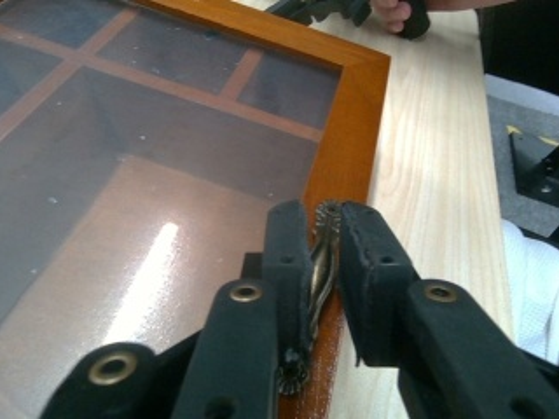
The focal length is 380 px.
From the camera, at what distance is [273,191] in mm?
183

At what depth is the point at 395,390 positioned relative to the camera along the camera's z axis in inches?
6.25

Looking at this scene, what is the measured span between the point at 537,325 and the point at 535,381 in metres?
0.277

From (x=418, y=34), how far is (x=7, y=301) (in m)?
0.346

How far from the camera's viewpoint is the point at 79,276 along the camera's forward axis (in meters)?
0.150

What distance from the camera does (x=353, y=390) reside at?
15.5cm

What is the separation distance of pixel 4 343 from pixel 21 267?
28 mm

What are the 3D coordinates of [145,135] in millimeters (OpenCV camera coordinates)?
(-66, -37, 187)

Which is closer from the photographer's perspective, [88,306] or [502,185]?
[88,306]

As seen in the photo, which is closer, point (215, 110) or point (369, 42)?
point (215, 110)

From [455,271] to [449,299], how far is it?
147 millimetres

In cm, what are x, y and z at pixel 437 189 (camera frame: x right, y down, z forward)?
(9.8, -1.3, 23.4)

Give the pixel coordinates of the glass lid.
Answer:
(88, 175)

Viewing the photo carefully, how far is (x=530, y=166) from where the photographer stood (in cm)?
141.8

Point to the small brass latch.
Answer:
[318,262]

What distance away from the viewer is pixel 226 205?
0.587 feet

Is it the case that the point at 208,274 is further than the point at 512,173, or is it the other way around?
the point at 512,173

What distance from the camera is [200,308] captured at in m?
0.154

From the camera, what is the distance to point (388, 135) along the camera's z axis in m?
0.254
